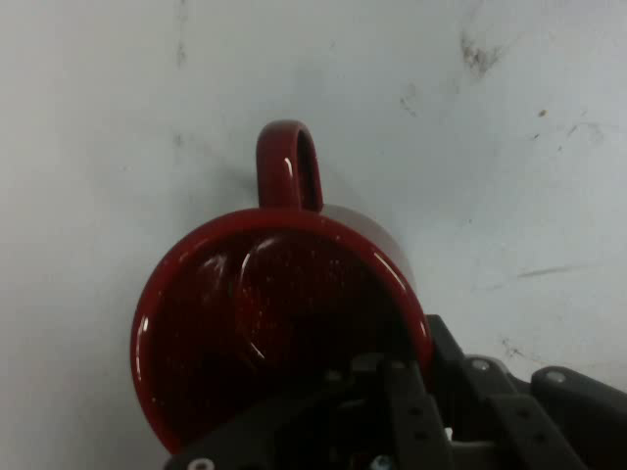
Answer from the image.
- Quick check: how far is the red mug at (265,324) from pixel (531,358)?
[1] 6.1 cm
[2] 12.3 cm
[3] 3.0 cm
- 2
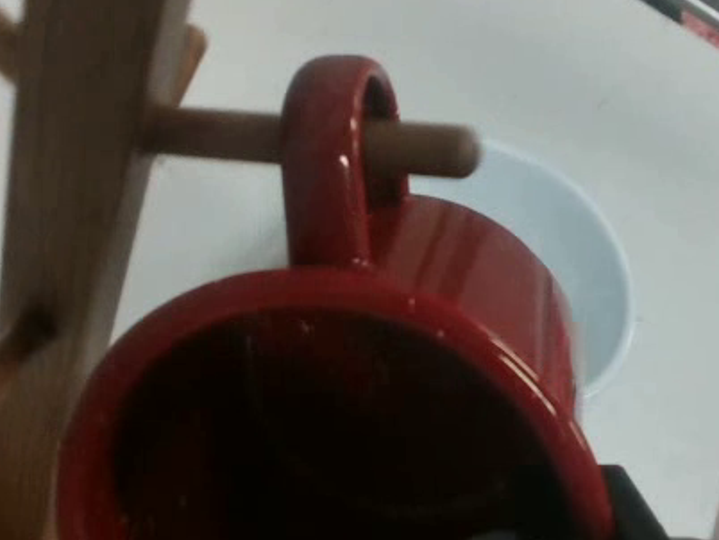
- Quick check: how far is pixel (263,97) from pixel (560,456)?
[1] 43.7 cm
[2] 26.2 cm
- 1
